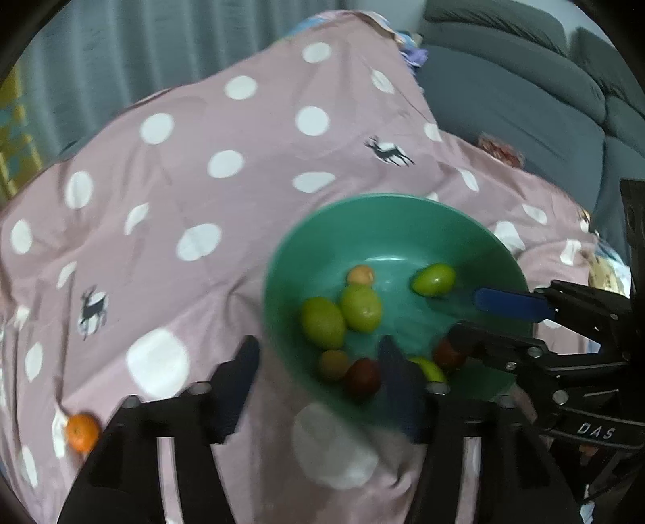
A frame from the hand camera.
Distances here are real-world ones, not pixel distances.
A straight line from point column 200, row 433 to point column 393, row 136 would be 57 cm long.
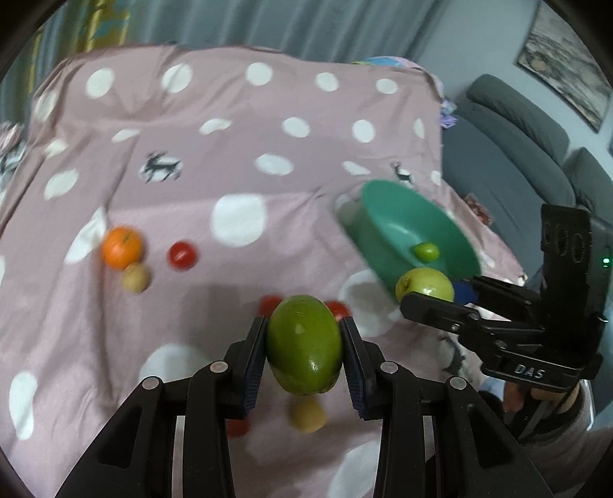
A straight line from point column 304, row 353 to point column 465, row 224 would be 76 cm long.
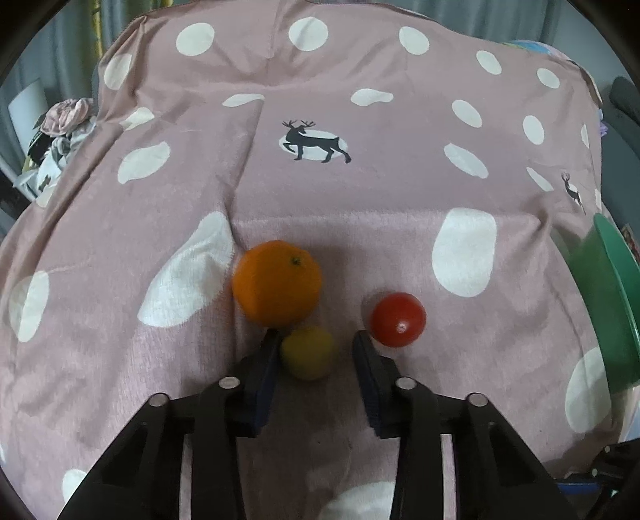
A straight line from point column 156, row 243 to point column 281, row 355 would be 12 cm long.
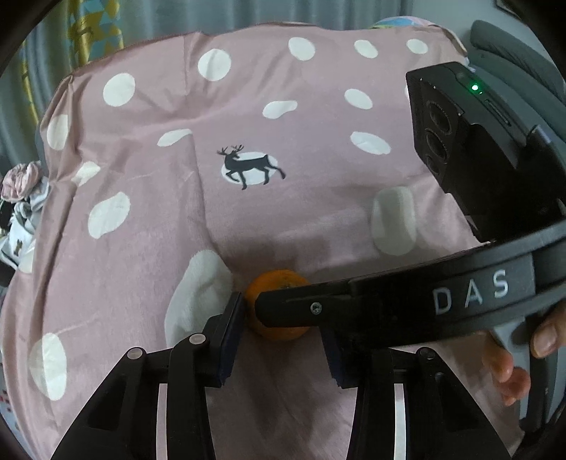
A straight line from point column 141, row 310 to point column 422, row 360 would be 18 cm long.
